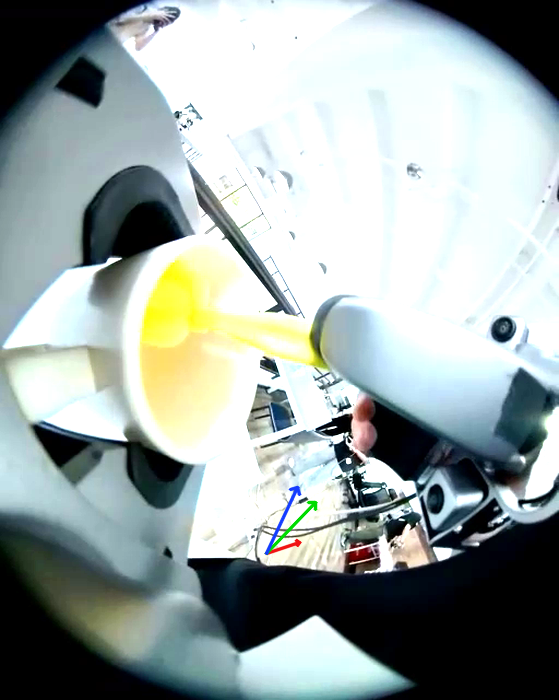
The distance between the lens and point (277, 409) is 1.52 meters.
